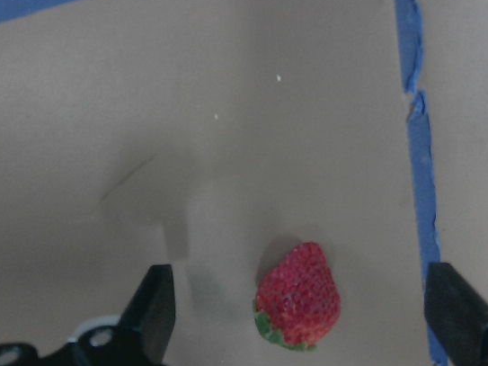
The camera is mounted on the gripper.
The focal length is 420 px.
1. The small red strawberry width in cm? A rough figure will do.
roughly 4 cm
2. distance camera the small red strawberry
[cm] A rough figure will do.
roughly 15 cm
